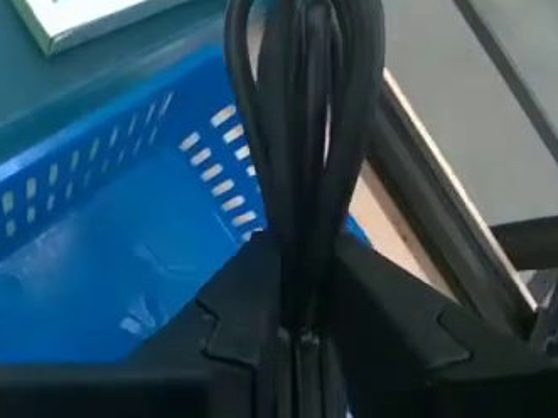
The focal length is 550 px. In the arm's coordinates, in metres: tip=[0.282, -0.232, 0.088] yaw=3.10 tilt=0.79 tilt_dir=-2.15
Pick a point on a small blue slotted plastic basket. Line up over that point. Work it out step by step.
Small blue slotted plastic basket: at (48, 248)
Going straight down, the gripper lands at: (153, 285)
Gap right in the image: about -0.036 m
Gap up in the image: about 0.010 m
Image right, in the arm's axes = (cos(yaw), sin(yaw)) = (cos(3.10), sin(3.10)) = (-0.999, 0.042)
Image up, in the arm's axes = (-sin(yaw), cos(yaw)) = (-0.042, -0.999)
Move = gap right * image right + gap up * image up = -0.036 * (-0.999, 0.042) + 0.010 * (-0.042, -0.999) = (0.036, -0.012) m
Target = tip + move = (0.282, -0.232) + (0.036, -0.012) = (0.318, -0.244) m
Distance to move = sqrt(0.036^2 + (-0.012)^2) = 0.038 m
Lined up before the move (within 0.02 m)? 0.038 >= 0.02, so no
